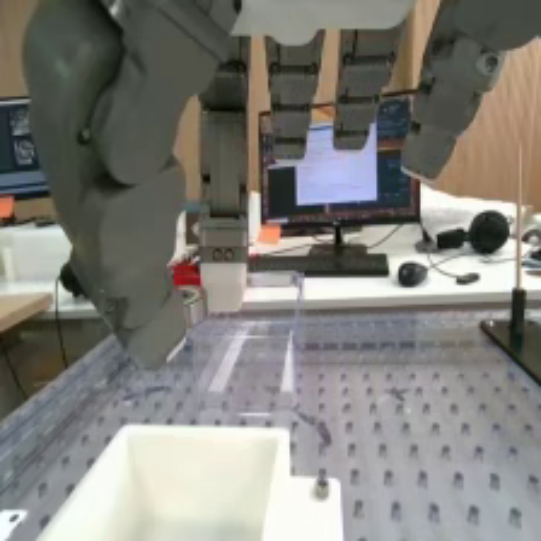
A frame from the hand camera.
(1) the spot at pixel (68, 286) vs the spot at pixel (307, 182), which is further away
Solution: The spot at pixel (307, 182).
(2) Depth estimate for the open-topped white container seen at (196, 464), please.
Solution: About 21.0 centimeters.
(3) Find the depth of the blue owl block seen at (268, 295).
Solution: The camera can't see the blue owl block from here.
